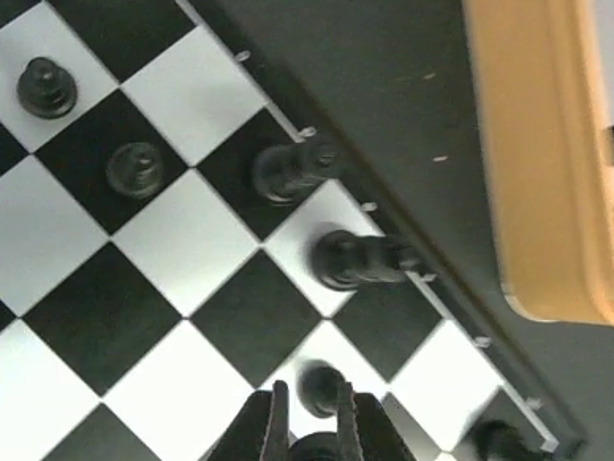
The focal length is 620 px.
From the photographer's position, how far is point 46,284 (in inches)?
6.65

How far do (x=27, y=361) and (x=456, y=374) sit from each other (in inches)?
5.31

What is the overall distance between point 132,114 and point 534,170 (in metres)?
0.136

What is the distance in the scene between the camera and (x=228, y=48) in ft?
0.630

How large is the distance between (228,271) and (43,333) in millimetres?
54

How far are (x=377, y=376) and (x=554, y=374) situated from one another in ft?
0.293

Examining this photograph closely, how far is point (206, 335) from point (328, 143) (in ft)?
0.222

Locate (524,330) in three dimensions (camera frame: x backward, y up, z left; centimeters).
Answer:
(-24.5, -3.9, -8.6)

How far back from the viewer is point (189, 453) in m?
0.180

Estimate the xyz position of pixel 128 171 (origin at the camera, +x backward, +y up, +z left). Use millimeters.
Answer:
(-173, 16, 50)

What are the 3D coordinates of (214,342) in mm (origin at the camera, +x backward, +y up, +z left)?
(-184, -33, 27)

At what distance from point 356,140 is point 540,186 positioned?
66 millimetres

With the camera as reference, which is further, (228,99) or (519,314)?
(519,314)

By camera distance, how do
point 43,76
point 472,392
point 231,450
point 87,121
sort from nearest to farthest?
point 231,450 < point 43,76 < point 87,121 < point 472,392

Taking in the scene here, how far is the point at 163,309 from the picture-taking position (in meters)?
0.180

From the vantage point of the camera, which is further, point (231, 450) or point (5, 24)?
point (5, 24)

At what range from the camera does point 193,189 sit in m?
0.185

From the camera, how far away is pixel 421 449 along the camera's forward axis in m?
0.206

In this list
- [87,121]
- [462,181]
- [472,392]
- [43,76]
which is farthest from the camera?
[462,181]

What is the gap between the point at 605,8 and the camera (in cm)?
27.0

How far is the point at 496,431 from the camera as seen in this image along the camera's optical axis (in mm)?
215

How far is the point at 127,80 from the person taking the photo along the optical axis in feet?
0.591

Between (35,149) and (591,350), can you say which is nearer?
(35,149)
